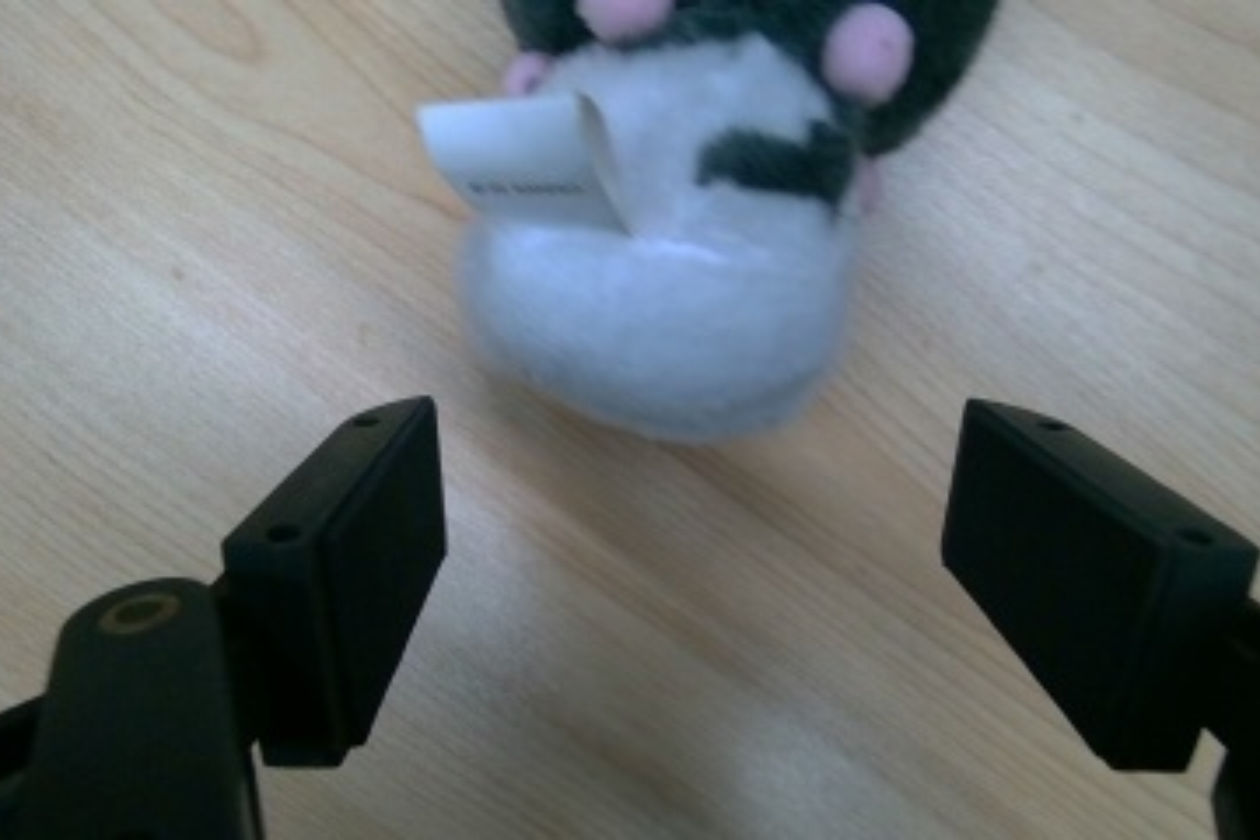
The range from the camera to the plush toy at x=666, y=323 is 8.3 cm.
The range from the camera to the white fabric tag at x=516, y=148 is 7.1 cm.
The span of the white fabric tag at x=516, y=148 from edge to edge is 1.7 cm.
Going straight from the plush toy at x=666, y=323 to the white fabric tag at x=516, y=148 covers 2.4 cm.
